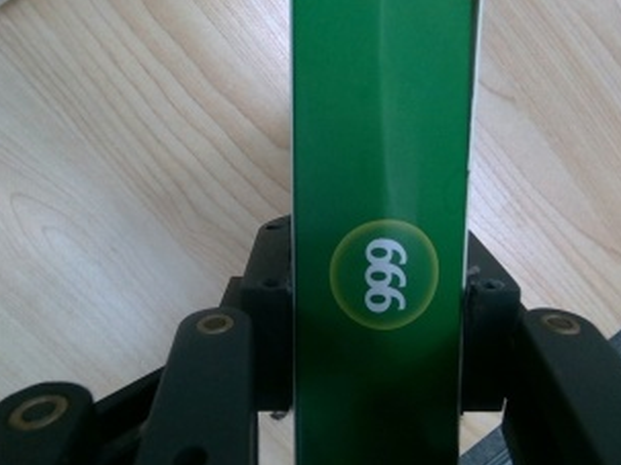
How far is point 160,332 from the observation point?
0.242 meters

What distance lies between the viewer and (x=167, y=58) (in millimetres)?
215

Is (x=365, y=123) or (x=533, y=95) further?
(x=533, y=95)

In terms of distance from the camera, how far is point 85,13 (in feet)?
0.688

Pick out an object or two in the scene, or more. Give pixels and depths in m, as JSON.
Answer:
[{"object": "green carton", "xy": [384, 189], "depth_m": 0.073}]

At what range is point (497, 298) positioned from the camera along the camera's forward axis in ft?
0.254

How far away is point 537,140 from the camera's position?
231 millimetres

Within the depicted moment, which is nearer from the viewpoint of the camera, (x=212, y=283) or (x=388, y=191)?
(x=388, y=191)

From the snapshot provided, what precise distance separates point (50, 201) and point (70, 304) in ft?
0.178

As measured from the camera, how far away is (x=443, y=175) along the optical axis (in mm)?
72

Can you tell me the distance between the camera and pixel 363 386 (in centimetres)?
7.8

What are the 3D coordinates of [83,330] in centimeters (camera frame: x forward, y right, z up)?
(23.9, -12.0, -5.2)

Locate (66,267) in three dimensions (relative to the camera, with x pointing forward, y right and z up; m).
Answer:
(0.232, -0.125, -0.018)

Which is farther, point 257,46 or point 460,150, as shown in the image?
point 257,46

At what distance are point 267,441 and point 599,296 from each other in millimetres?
208

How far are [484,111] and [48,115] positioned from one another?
0.217 metres

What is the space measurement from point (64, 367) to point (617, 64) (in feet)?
1.097

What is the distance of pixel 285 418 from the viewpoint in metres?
0.253
